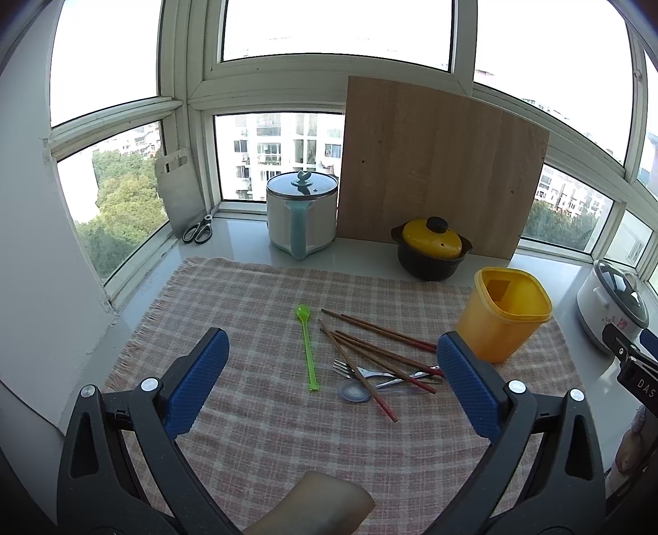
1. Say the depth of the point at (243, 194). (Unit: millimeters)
756 millimeters
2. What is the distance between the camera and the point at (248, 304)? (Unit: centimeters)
46.1 centimeters
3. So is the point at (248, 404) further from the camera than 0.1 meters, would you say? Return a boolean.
true
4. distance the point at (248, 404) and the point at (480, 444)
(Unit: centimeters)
35.0 centimeters
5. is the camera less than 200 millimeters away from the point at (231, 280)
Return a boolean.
false
